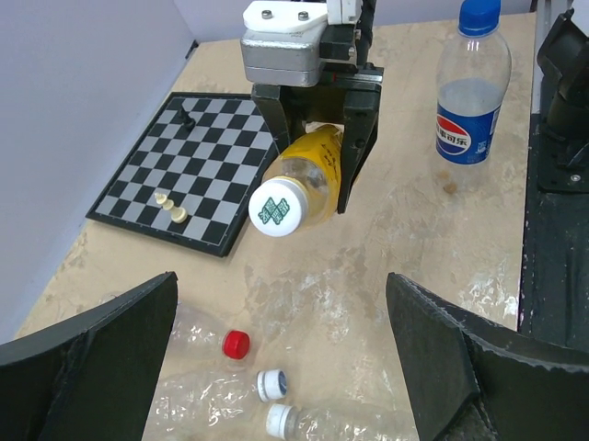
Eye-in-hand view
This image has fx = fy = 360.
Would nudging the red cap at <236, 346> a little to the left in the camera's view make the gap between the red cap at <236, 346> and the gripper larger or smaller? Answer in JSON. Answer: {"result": "larger"}
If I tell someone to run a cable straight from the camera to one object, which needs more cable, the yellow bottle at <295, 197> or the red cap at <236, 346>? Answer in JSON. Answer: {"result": "the red cap"}
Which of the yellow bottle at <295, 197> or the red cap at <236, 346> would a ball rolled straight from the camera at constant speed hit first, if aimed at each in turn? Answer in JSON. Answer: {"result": "the yellow bottle"}
